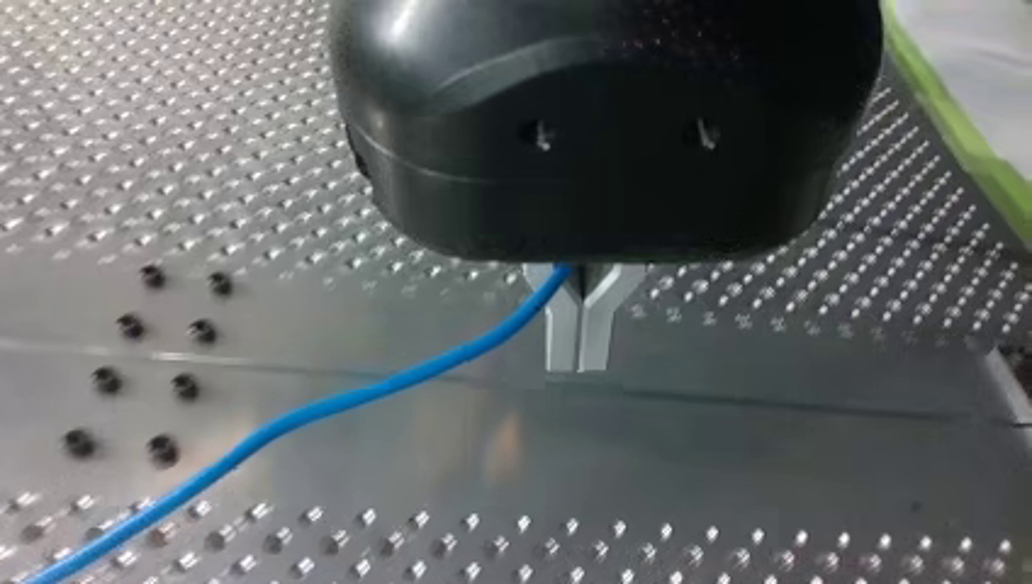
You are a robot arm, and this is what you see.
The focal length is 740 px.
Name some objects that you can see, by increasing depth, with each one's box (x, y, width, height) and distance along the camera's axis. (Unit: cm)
- small black bolt: [63, 428, 34, 29], 27.9 cm
- small black bolt: [146, 433, 32, 34], 28.4 cm
- small black bolt: [92, 367, 30, 27], 29.8 cm
- small black bolt: [170, 372, 30, 29], 30.5 cm
- small black bolt: [117, 314, 29, 27], 31.8 cm
- small black bolt: [187, 319, 30, 24], 32.5 cm
- small black bolt: [139, 265, 27, 25], 34.1 cm
- small black bolt: [209, 273, 25, 24], 34.6 cm

